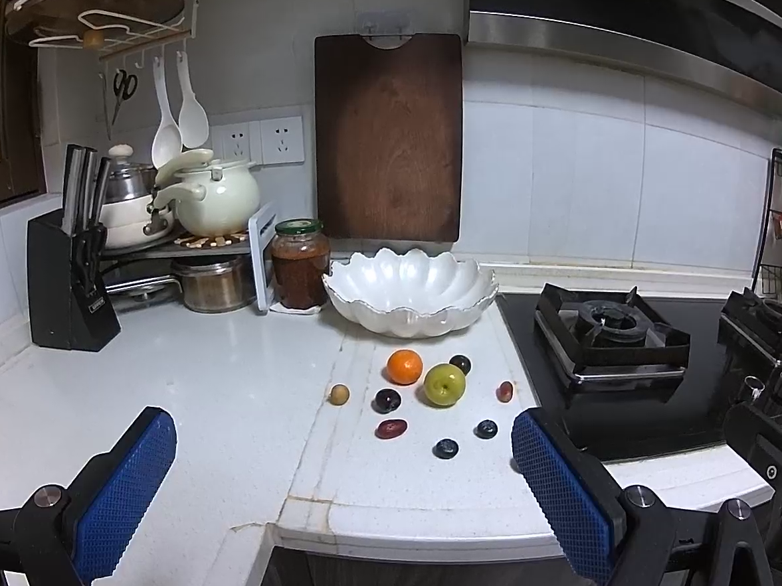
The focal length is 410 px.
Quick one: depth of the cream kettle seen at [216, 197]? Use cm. approximately 66.2 cm
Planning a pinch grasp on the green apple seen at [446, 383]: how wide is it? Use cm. approximately 4.8 cm
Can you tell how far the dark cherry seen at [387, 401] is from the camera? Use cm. approximately 44.3 cm
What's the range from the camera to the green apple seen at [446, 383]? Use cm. approximately 43.8 cm
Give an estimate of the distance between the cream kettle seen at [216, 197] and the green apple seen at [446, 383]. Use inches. approximately 18.8 in
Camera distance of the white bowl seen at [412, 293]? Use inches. approximately 29.2 in
